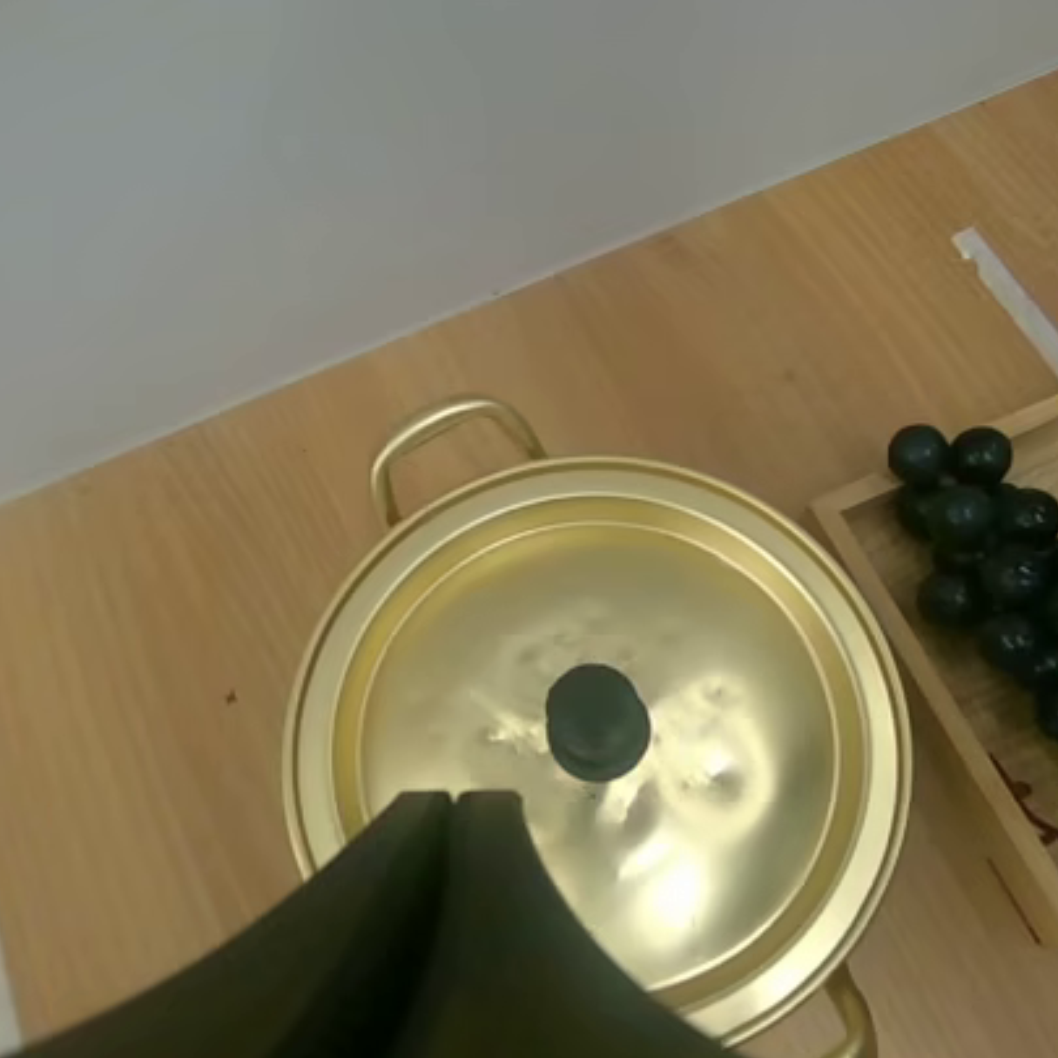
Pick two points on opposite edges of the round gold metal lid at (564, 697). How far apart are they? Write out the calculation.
True size ≈ 16.8 cm
Opposite edges: (336, 605), (900, 833)
Apparent size = √((900 − 336)² + (833 − 605)²) = 608 px
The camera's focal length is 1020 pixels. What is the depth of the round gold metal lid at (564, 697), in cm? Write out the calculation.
Distance = focal length × true size ÷ apparent size = 1020 × 16.8 ÷ 608 = 28.2 cm
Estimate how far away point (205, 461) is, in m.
0.41
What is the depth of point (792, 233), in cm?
43.0
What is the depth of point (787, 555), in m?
0.30
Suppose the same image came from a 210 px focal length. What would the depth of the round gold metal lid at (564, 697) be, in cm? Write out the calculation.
Distance = focal length × true size ÷ apparent size = 210 × 16.8 ÷ 608 = 5.8 cm
